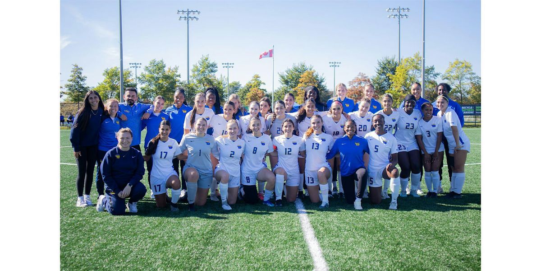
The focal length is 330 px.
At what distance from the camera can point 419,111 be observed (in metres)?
5.16

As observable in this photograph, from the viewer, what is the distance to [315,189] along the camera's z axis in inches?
184

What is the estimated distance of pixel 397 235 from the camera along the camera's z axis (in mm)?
3383

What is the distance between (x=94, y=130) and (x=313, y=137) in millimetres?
3048

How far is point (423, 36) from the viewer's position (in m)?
15.8

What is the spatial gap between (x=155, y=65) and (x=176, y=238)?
32157 millimetres

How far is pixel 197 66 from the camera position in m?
35.6

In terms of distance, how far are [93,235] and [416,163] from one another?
14.6 ft

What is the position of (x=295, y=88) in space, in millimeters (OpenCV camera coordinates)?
(3513, -6672, 46500)

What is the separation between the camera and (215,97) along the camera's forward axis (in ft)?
17.5

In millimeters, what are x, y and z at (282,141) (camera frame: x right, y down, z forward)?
(174, 89, 4730)

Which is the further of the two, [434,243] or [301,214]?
[301,214]

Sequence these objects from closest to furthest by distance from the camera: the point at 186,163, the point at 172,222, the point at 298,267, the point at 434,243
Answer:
the point at 298,267 < the point at 434,243 < the point at 172,222 < the point at 186,163

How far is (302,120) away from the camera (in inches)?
204

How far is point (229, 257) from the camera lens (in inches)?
113

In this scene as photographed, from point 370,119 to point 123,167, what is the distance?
369 centimetres

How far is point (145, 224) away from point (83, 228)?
2.15 ft

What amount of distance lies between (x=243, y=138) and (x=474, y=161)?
680 centimetres

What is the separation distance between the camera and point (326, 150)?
4.70 meters

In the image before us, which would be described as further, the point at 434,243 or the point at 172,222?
the point at 172,222

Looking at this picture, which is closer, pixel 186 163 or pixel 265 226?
pixel 265 226

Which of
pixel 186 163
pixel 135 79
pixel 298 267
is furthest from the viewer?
pixel 135 79

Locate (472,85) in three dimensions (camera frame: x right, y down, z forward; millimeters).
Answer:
(16256, -4014, 26203)
